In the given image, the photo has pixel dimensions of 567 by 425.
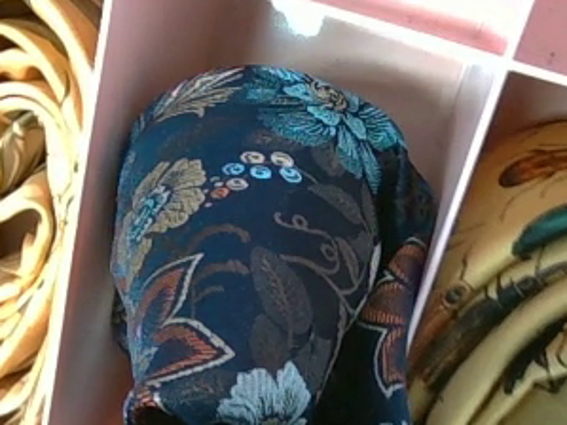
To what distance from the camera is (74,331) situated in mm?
136

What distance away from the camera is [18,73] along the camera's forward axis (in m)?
0.15

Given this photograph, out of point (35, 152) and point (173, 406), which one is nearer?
point (173, 406)

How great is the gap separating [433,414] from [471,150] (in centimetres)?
4.3

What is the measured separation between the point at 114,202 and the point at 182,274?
4.3 centimetres

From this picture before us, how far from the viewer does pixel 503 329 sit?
11.2 centimetres

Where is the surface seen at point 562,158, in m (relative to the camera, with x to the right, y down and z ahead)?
(0.047, -0.009, 0.129)

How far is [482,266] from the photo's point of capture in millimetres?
116

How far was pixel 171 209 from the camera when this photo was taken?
0.11 meters

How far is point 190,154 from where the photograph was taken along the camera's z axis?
0.11m

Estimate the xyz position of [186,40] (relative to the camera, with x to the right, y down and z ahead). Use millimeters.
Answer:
(-19, -33, 150)

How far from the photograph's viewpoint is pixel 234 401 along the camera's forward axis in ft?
0.29

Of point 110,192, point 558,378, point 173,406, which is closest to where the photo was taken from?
point 173,406

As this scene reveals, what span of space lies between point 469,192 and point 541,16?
0.167ft

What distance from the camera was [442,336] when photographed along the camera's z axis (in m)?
0.12

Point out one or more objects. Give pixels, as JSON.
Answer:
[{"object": "dark navy paisley tie", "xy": [245, 251]}]

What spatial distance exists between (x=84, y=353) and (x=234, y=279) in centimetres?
5.9

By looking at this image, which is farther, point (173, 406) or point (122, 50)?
point (122, 50)
